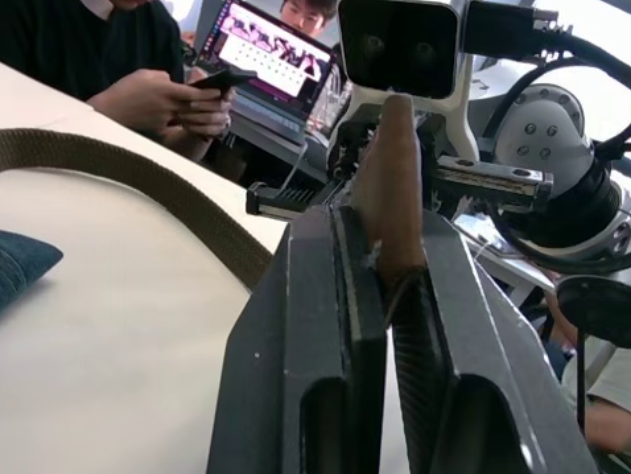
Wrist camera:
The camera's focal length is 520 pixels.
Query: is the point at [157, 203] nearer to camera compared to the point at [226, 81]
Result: Yep
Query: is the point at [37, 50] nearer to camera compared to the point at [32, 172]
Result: Nope
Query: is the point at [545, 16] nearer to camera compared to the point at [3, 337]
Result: Yep
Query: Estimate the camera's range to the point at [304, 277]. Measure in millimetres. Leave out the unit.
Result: 67
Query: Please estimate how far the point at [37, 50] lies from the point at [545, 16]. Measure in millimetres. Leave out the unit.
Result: 853
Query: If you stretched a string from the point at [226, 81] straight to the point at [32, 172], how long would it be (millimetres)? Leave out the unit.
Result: 525
